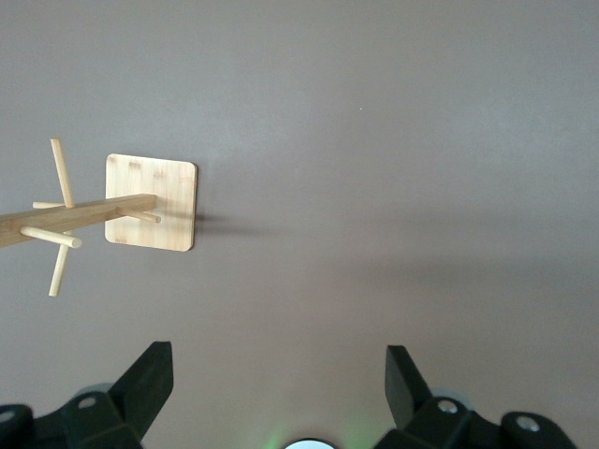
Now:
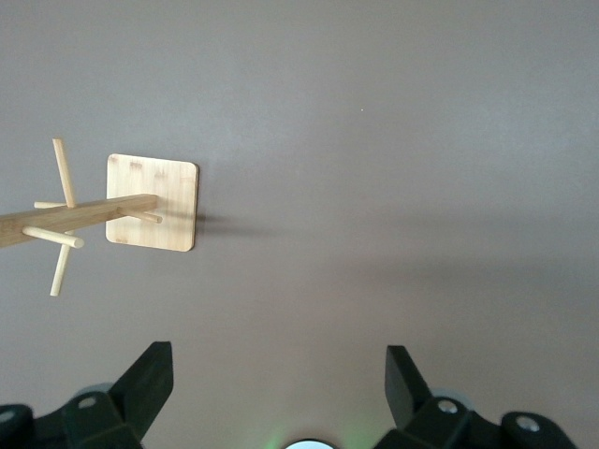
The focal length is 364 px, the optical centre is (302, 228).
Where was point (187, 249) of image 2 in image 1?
[186, 249]
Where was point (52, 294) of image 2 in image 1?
[51, 294]
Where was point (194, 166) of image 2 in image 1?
[193, 165]
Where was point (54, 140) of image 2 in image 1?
[52, 141]
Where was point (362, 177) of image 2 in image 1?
[361, 176]
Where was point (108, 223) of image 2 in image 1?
[107, 223]
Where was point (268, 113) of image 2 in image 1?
[267, 113]
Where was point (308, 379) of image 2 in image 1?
[308, 379]
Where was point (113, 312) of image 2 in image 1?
[112, 313]
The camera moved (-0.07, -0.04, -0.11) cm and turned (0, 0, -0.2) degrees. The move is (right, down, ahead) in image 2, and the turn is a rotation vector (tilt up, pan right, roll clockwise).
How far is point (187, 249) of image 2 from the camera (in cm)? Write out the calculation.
Same point in image 1: (186, 249)
Lens distortion: small
Without the rotation = (186, 249) rotated by (0, 0, 0.2) degrees = (186, 249)
Parallax in x = 186 − 187 = -1 px, too small to triangulate
Depth by eye ≈ 65.6 cm
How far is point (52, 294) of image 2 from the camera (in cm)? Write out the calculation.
Same point in image 1: (51, 294)
Lens distortion: small
Without the rotation = (51, 294) rotated by (0, 0, 0.2) degrees = (51, 293)
Parallax in x = 51 − 52 = -1 px, too small to triangulate
Depth by eye ≈ 42.7 cm
